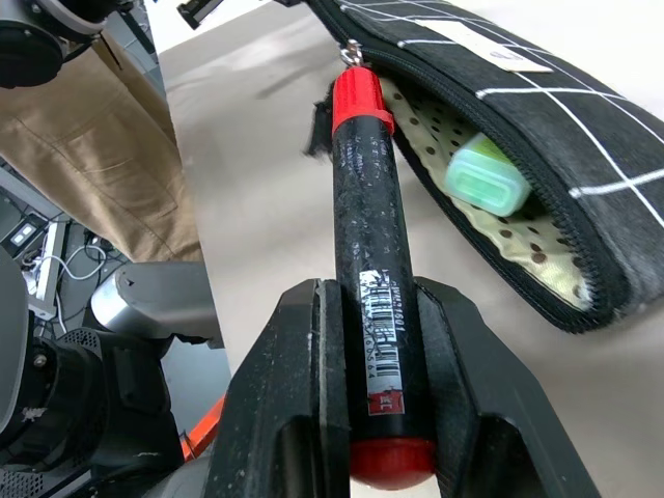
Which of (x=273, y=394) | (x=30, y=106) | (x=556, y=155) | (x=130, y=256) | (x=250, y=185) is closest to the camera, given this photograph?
(x=273, y=394)

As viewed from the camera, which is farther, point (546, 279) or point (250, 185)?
point (250, 185)

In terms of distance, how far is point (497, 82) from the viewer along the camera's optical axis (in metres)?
0.135

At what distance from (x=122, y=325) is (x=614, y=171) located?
1.298 ft

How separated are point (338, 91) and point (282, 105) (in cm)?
18.2

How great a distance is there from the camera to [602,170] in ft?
0.384

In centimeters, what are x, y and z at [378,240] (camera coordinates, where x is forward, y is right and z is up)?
(8.7, 1.1, 0.2)

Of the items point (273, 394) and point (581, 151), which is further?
point (581, 151)

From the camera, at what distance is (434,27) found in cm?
16.6

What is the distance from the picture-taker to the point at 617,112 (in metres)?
0.143

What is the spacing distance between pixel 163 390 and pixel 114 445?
0.228 ft

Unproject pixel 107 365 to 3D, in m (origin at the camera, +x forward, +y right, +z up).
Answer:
(0.322, -0.177, -0.093)

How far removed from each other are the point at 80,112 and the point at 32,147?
3.58 inches

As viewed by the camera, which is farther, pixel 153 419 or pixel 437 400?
pixel 153 419

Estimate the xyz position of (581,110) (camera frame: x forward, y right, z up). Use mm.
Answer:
(136, 85, 47)

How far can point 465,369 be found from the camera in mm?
60

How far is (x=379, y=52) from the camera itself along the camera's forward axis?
14.6cm

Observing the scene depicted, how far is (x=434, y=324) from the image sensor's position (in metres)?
0.072

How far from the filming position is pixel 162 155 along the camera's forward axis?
0.763 metres

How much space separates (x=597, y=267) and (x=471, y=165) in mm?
49

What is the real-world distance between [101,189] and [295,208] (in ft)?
2.070

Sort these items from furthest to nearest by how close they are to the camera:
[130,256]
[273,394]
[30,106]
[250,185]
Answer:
[130,256], [30,106], [250,185], [273,394]

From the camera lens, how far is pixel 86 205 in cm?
74.0
